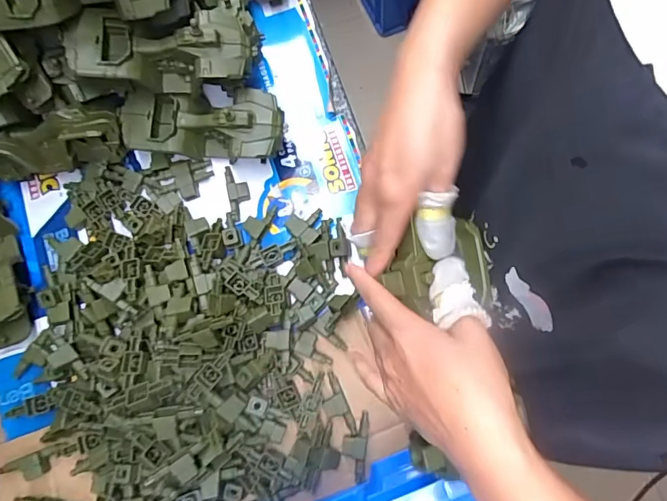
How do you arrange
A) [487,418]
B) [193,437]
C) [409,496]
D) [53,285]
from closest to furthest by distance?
[487,418]
[409,496]
[193,437]
[53,285]

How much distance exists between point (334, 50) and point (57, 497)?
1.157 meters

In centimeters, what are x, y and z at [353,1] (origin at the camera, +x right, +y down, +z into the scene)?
(6.5, -79.2, 143.9)

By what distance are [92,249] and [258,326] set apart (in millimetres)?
211

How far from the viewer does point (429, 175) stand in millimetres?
274

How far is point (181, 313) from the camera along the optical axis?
1.567 ft

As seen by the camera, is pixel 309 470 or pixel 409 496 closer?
pixel 409 496

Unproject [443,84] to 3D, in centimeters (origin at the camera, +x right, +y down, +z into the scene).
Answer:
(6.3, -9.5, 25.5)

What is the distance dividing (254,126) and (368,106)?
35.30 inches

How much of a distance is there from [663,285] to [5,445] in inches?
24.56

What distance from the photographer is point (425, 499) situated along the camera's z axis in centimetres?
34.5

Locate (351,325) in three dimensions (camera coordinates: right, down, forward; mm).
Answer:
(22, 86, 517)

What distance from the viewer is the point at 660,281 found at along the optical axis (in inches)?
6.55

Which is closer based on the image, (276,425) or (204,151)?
(276,425)

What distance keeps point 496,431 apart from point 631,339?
0.266 ft

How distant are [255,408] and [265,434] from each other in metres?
0.036

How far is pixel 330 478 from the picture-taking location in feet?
1.599

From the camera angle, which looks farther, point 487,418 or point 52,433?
point 52,433

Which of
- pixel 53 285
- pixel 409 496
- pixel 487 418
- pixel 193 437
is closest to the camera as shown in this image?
pixel 487 418

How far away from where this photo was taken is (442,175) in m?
0.274

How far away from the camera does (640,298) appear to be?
17.4 cm

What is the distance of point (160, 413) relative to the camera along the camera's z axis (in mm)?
450

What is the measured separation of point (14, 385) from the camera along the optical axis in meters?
0.532
